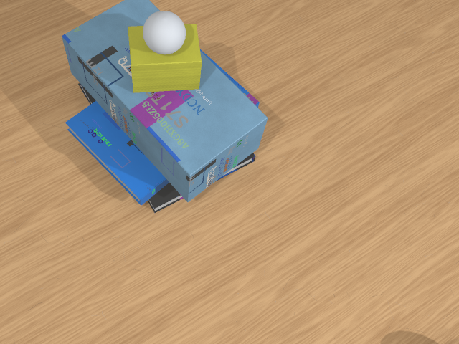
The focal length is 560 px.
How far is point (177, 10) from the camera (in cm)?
80.6
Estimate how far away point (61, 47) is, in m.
0.759
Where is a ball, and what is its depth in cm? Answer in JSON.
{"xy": [164, 32], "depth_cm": 54.2}
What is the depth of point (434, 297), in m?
0.661
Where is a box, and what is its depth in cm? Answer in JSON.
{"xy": [165, 67], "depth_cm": 57.8}
